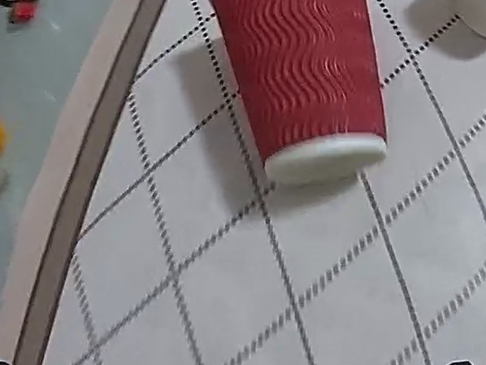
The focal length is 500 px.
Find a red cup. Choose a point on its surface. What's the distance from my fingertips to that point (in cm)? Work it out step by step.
Where the fingertips would meet: pixel (224, 349), depth ≈ 13.1 cm
Red cup: pixel (300, 67), depth ≈ 21.6 cm
Ahead = object depth - fingertip depth = 21.6 - 13.1 = 8.5 cm
Right of the fingertips ≈ 3.4 cm
Down from the fingertips ≈ -10.3 cm
Distance = sqrt(ahead^2 + right^2 + down^2) = sqrt(8.5^2 + 3.4^2 + (-10.3)^2) = 13.8 cm
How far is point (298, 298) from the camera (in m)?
0.26
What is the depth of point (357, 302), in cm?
24.9
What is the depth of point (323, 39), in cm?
21.4
